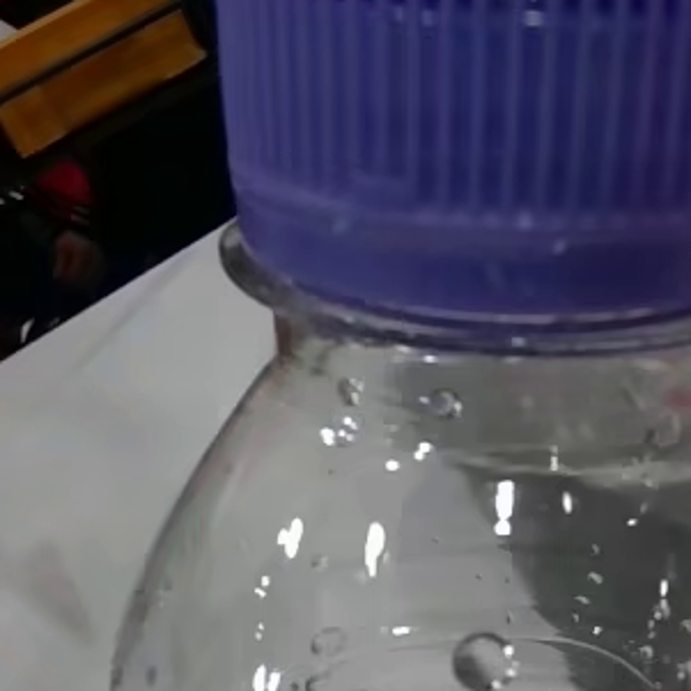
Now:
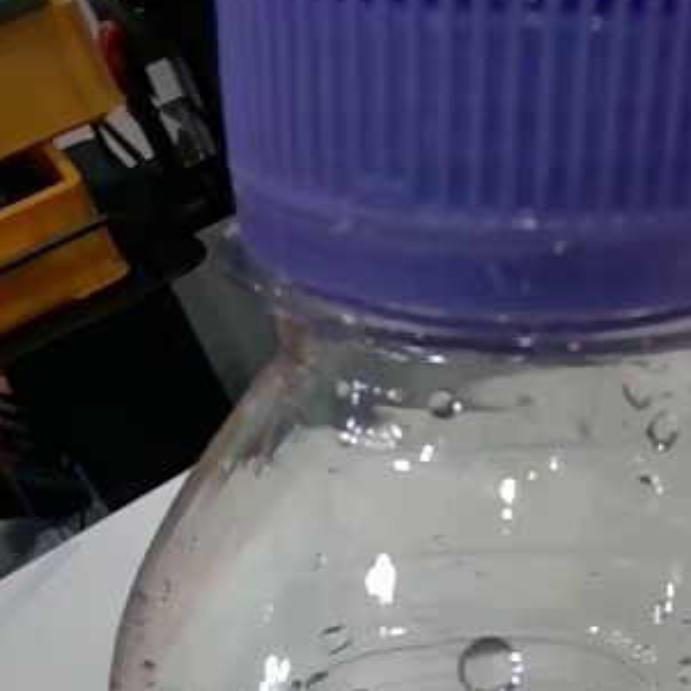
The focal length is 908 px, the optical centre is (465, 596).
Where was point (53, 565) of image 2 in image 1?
[176, 266]
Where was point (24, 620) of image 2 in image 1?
[156, 304]
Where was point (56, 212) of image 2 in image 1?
out of view
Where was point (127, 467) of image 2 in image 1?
hidden
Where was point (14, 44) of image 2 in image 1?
out of view
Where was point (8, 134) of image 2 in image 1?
out of view
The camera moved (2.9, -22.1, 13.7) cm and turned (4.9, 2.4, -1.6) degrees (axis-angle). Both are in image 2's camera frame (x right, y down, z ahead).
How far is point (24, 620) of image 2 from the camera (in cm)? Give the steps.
Same point in image 1: (156, 304)
Lens distortion: small
Corrected for the turn = (156, 304) rotated by (-4.9, -2.4, 1.6) degrees = (128, 375)
Disparity in y = 375 - 620 = -245 px
Pixels from centre = 375 - 596 = -221 px
Depth = (focal length × move down - pixels from centre × move ahead) / disparity = (908 × (-22.1) - (-221) × 13.7) / (-245) = (-20066.8 - (-3027.7)) / (-245) = -17039.1 / (-245) = 69.5 cm
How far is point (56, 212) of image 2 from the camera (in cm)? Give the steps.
Same point in image 1: out of view, so can't triangulate
Depth by eye ≈ 95.3 cm
